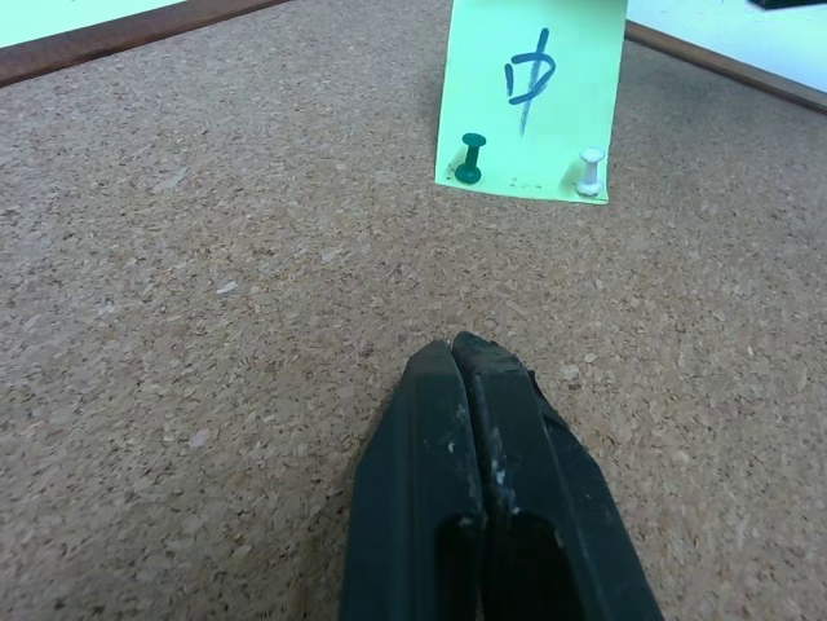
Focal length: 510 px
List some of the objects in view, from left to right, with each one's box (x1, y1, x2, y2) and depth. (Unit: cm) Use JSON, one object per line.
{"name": "green paper note", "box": [435, 0, 627, 203], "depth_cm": 15.7}
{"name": "dark green push pin", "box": [455, 133, 486, 185], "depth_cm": 14.6}
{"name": "white push pin", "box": [576, 147, 605, 197], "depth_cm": 15.0}

